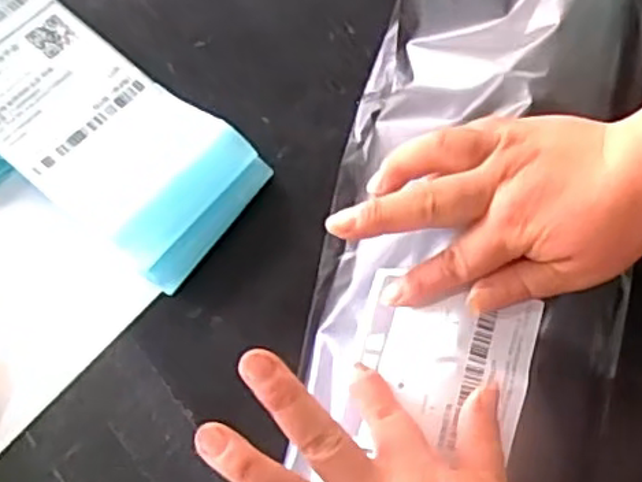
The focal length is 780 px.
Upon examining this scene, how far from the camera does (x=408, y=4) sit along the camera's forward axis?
509mm

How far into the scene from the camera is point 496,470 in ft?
1.16

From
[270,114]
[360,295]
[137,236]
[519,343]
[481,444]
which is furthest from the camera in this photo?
[270,114]

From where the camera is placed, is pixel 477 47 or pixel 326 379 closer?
pixel 326 379

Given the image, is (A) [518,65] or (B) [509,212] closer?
(B) [509,212]

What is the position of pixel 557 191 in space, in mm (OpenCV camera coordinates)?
(113, -24, 369)

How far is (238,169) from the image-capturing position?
525 millimetres

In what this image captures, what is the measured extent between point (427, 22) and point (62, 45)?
0.25 m

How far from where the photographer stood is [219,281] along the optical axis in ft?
1.72

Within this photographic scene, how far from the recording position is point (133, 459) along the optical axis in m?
0.49

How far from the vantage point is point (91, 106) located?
56.7 centimetres

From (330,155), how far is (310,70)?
67 mm

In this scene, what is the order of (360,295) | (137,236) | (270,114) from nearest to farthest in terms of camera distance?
(360,295), (137,236), (270,114)

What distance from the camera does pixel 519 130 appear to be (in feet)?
1.32

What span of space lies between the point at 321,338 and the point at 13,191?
241mm

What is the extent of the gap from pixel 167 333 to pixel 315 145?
155 mm

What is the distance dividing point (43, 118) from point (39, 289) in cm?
11.2

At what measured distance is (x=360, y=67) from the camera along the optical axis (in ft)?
1.84

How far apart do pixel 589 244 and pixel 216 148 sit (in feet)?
0.84

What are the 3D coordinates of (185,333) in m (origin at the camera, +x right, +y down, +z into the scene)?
(-0.083, 0.060, 0.515)

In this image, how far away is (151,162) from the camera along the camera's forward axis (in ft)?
1.78

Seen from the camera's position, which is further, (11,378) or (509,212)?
(11,378)

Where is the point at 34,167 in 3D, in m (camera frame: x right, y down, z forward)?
(-0.177, -0.043, 0.553)
